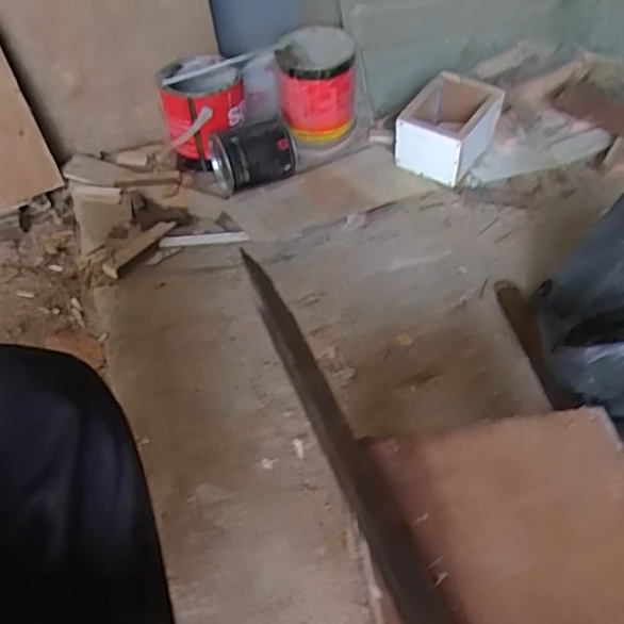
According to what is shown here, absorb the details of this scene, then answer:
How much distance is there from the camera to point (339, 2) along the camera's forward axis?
4.341 feet

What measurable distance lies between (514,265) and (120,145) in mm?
785

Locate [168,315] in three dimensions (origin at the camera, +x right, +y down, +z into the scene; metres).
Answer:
(-0.211, 0.005, 0.910)

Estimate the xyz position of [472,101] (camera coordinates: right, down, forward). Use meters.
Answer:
(0.294, -0.385, 1.129)

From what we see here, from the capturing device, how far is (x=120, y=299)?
0.926 m

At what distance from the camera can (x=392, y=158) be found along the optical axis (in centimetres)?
112.7

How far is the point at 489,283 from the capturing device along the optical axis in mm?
945

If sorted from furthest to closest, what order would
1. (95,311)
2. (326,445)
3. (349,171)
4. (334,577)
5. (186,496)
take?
(349,171)
(95,311)
(186,496)
(334,577)
(326,445)

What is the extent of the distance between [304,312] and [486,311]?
267 millimetres

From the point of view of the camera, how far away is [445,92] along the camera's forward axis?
3.675ft

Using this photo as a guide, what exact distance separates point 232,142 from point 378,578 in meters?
0.813

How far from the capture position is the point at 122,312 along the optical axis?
91.2 centimetres

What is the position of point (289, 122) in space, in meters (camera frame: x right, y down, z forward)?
(-0.044, -0.361, 1.177)

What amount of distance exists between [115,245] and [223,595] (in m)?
0.611

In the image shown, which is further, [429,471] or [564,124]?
[564,124]

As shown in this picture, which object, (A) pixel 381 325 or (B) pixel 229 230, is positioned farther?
(B) pixel 229 230

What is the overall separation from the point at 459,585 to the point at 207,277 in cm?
65.2

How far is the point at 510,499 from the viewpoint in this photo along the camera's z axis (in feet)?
1.575

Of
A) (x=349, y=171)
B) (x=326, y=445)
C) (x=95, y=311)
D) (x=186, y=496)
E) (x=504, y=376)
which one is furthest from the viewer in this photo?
(x=349, y=171)

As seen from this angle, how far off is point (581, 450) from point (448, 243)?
0.551 m

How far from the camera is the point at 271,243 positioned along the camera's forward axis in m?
1.023

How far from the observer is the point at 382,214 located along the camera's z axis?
105.1 cm

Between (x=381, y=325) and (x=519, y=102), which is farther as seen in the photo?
(x=519, y=102)
